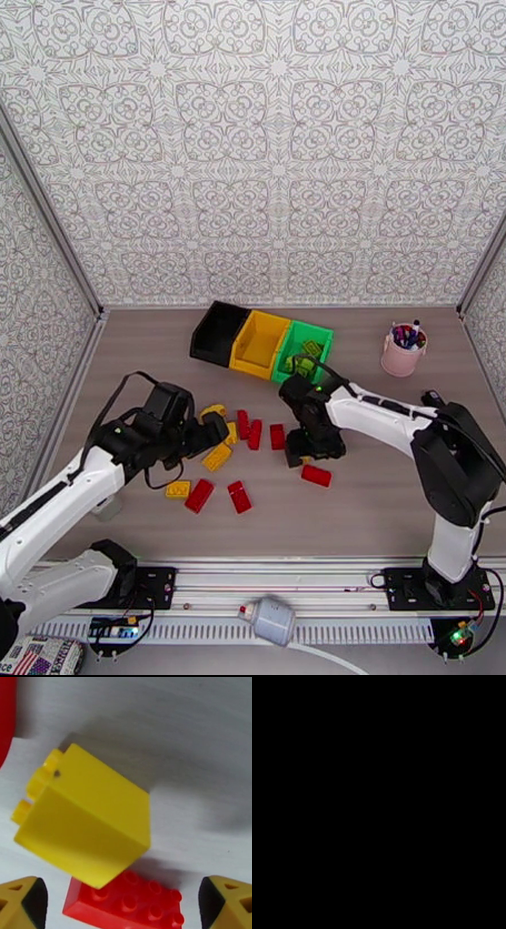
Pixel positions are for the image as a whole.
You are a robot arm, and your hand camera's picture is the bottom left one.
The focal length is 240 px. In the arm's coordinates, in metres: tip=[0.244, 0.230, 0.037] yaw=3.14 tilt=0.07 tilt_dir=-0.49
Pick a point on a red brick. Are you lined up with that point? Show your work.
Red brick: at (126, 910)
Spot straight below the gripper: (134, 846)
Offset right in the picture ~ -0.002 m
Offset up in the picture ~ -0.018 m
Picture right, in the arm's axes = (cos(yaw), sin(yaw)) = (cos(3.14), sin(3.14)) = (-1.000, 0.002)
Picture up, in the arm's axes = (-sin(yaw), cos(yaw)) = (-0.002, -1.000)
Move = offset right * picture right + offset up * picture up = -0.002 * (-1.000, 0.002) + (-0.018) * (-0.002, -1.000) = (0.002, 0.018) m
Goal = tip + move = (0.244, 0.230) + (0.002, 0.018) = (0.246, 0.248) m
Distance to move = sqrt(0.002**2 + 0.018**2) = 0.018 m
Lined up (within 0.02 m)? 0.018 < 0.02, so yes
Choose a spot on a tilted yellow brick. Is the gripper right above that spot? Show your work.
Tilted yellow brick: at (85, 824)
Spot straight below the gripper: (134, 846)
Offset right in the picture ~ -0.013 m
Offset up in the picture ~ 0.041 m
Picture right, in the arm's axes = (cos(yaw), sin(yaw)) = (cos(3.14), sin(3.14)) = (-1.000, 0.002)
Picture up, in the arm's axes = (-sin(yaw), cos(yaw)) = (-0.002, -1.000)
Move = offset right * picture right + offset up * picture up = -0.013 * (-1.000, 0.002) + 0.041 * (-0.002, -1.000) = (0.013, -0.041) m
Goal = tip + move = (0.244, 0.230) + (0.013, -0.041) = (0.257, 0.189) m
Distance to move = sqrt(0.013**2 + (-0.041)**2) = 0.043 m
Lined up (within 0.02 m)? 0.043 >= 0.02, so no
